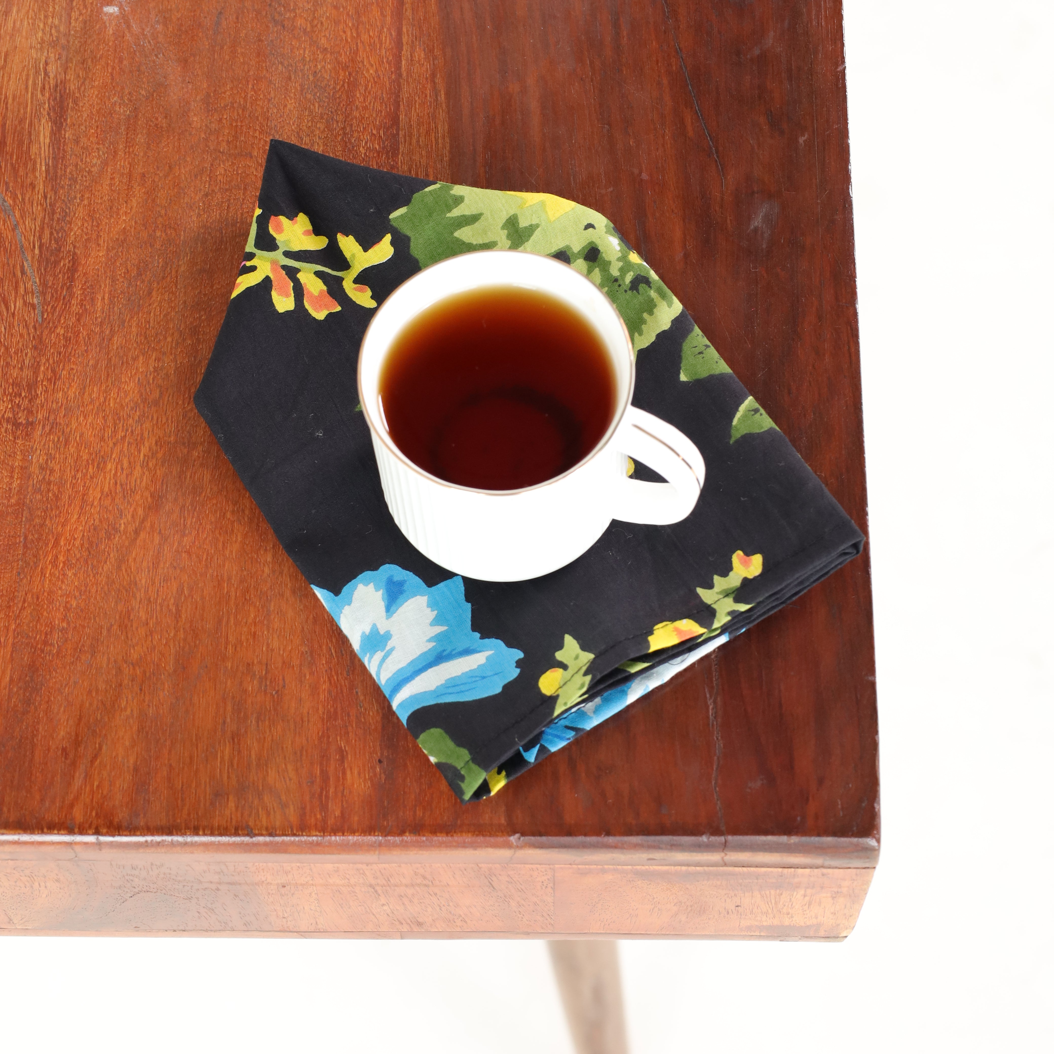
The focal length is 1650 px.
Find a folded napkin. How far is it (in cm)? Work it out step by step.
Position in the image: (420, 609)
Edge pixels: (252, 240), (689, 662)
Size in pixels = sqrt((689 - 252)**2 + (662 - 240)**2) = 607 px
Physical size ~ 19.3 cm
Distance from the camera = focal length * physical size / size in pixels = 1650 * 19.3 / 607 = 52.5 cm
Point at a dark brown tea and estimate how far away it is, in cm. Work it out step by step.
Position in the image: (496, 389)
Edge pixels: (380, 395), (615, 383)
Size in pixels = sqrt((615 - 380)**2 + (395 - 383)**2) = 235 px
Physical size ~ 7.0 cm
Distance from the camera = focal length * physical size / size in pixels = 1650 * 7.0 / 235 = 49.1 cm
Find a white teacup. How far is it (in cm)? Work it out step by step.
Position in the image: (554, 500)
Edge pixels: (409, 278), (596, 541)
Size in pixels = sqrt((596 - 409)**2 + (541 - 278)**2) = 323 px
Physical size ~ 9.3 cm
Distance from the camera = focal length * physical size / size in pixels = 1650 * 9.3 / 323 = 47.5 cm
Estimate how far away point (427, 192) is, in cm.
56.2
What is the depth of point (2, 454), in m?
0.56
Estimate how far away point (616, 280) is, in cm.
55.3
